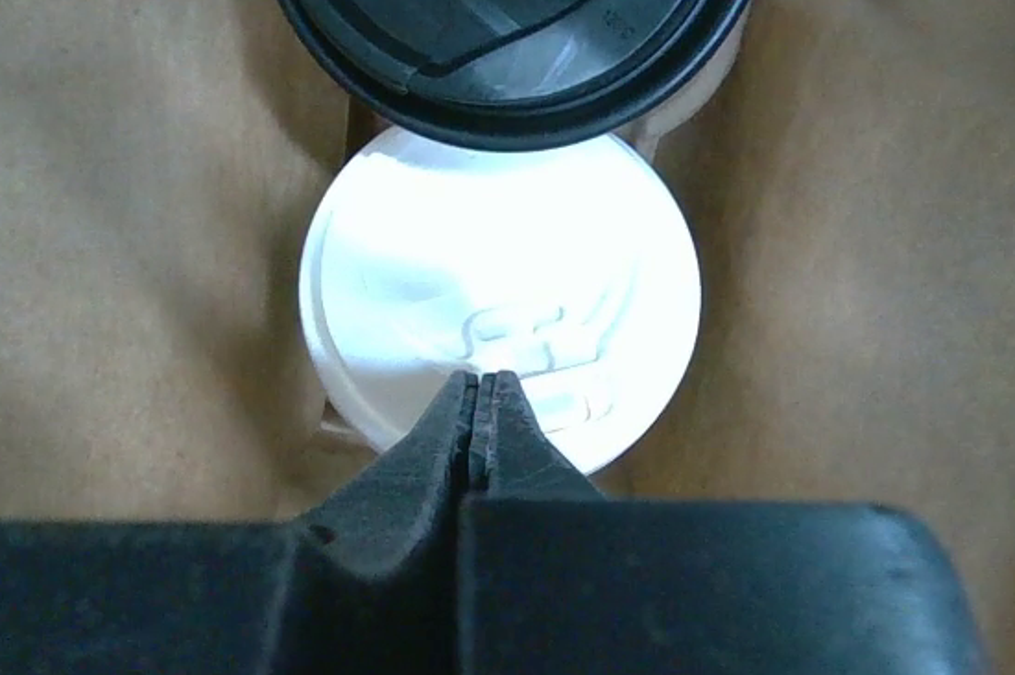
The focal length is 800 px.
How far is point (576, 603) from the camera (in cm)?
3.1
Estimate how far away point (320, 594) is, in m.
0.039
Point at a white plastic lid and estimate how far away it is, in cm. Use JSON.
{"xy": [493, 262], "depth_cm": 17.5}
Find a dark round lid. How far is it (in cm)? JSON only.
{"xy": [515, 23], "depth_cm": 14.7}
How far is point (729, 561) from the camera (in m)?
0.032
